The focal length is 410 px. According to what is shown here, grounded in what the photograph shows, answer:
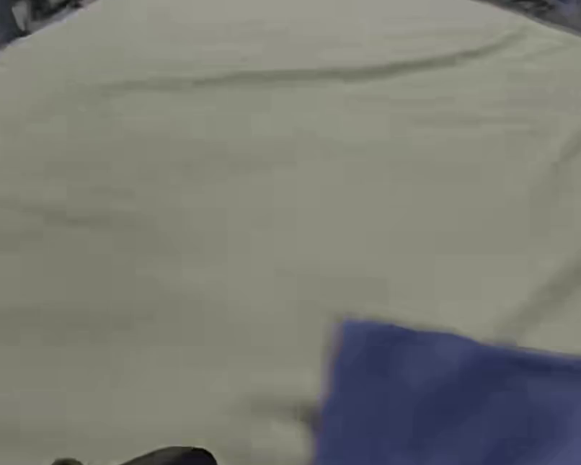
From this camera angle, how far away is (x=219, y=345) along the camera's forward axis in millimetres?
222

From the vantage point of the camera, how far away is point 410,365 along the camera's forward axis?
201 millimetres

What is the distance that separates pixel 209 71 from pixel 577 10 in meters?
6.093

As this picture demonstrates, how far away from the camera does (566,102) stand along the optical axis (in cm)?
47.0

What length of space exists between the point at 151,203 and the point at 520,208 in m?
0.293

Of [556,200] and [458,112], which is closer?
[556,200]

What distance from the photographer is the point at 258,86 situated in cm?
44.6

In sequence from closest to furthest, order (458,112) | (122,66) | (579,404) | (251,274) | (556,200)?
(579,404), (251,274), (556,200), (458,112), (122,66)

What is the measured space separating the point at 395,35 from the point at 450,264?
49.2 centimetres

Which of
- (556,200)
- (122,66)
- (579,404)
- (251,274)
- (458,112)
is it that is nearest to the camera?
(579,404)

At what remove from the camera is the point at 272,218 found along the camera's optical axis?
0.293m

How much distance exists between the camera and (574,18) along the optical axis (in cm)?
365.3

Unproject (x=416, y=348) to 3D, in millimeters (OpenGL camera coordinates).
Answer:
(66, -63, -209)

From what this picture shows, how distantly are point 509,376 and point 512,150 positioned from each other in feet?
0.859

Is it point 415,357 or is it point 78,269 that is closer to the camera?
point 415,357

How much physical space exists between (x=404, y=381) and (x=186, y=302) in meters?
0.134

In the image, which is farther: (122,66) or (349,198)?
(122,66)

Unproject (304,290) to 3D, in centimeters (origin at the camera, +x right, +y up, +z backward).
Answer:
(0.8, -3.4, -24.7)

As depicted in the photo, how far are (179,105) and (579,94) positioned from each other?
563 millimetres

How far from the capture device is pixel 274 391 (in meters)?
0.202

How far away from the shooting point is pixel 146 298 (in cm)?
24.7

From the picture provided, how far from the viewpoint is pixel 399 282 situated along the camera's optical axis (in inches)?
9.79

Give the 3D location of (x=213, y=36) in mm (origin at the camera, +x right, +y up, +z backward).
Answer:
(-132, 287, -582)
